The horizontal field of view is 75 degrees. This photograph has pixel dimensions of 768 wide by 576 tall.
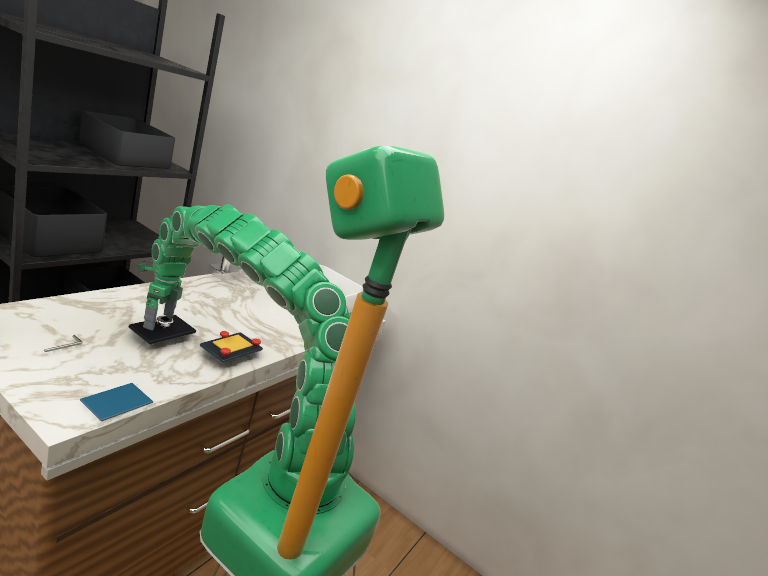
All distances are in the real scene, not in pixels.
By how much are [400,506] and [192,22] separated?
2643 mm

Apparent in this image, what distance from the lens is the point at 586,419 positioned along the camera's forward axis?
182.5 centimetres

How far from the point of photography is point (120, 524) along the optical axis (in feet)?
4.55

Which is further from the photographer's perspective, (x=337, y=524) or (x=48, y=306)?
(x=48, y=306)

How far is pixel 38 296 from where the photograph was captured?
7.203ft

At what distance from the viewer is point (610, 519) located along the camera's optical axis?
183.0 centimetres

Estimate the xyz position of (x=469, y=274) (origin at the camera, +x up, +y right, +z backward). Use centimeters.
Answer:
(5.4, 33.9, -198.7)

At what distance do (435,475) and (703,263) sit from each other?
1.35 m

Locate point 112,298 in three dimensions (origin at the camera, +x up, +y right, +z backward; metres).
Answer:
(-0.034, -0.879, -1.620)

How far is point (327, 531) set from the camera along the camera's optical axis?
1037 mm

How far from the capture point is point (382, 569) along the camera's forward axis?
202.6 cm

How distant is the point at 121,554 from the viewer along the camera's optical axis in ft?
4.75

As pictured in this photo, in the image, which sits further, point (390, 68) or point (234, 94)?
point (234, 94)

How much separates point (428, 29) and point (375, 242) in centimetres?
86.7

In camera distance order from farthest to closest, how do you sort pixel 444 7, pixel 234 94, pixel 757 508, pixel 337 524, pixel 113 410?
pixel 234 94 > pixel 444 7 > pixel 757 508 > pixel 113 410 > pixel 337 524

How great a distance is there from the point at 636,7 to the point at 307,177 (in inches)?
56.53

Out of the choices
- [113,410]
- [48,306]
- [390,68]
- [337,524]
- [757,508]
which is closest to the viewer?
[337,524]

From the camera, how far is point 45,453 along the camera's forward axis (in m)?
1.04

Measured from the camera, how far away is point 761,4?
1408 mm

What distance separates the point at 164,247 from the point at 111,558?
2.941 feet

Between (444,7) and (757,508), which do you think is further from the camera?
(444,7)

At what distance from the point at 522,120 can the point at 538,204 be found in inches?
12.04

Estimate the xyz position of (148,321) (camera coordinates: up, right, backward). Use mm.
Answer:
(-95, -670, -1424)
